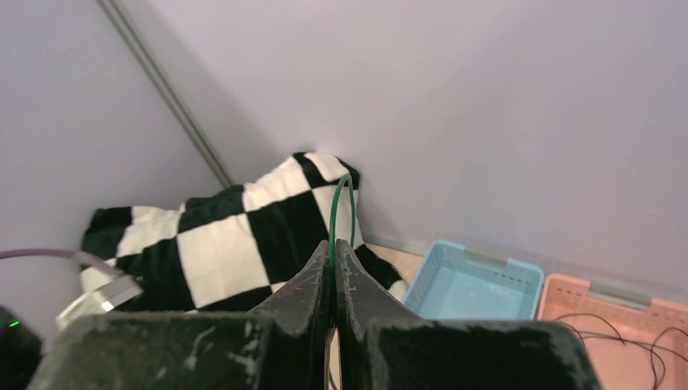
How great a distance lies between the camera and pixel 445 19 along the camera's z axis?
0.47 m

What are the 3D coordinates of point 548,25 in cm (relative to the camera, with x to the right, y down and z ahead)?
(24.9, -20.9, 42.3)

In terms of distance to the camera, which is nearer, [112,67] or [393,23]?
[393,23]

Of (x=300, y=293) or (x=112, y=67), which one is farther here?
(x=112, y=67)

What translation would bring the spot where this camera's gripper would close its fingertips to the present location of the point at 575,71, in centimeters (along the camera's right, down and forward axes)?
(30.0, -18.1, 29.5)

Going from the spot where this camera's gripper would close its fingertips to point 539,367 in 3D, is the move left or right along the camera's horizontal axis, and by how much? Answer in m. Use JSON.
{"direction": "right", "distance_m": 0.021}

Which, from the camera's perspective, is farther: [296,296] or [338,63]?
[338,63]

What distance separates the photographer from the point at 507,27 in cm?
44.4

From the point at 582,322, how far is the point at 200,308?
27.82 inches

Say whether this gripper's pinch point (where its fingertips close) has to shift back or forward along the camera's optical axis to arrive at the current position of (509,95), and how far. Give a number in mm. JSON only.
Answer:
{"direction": "forward", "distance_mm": 355}

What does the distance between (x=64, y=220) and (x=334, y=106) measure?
2.008 feet

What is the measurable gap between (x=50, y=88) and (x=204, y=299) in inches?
19.81

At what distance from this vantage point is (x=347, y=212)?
30.83 inches

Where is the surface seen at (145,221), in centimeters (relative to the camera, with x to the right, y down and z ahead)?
(-44.0, 5.3, 77.2)

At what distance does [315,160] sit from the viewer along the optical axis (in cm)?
76.4

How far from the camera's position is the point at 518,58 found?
0.46 meters

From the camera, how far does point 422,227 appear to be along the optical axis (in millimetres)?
807

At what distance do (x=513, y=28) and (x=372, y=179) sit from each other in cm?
40.2

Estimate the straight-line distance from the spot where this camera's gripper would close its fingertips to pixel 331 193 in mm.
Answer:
594

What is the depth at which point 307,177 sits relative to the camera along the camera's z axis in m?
0.75

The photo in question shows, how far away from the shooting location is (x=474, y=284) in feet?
2.38

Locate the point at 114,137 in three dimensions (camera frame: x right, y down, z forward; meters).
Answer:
(-0.515, -0.134, 0.780)

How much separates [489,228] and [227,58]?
2.084 ft

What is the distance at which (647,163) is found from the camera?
1.576ft

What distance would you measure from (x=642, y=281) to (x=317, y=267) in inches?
30.04

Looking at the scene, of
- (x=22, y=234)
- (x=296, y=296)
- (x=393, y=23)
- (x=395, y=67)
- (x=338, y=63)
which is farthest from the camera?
(x=22, y=234)

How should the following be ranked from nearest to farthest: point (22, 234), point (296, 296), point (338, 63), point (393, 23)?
point (296, 296) < point (393, 23) < point (338, 63) < point (22, 234)
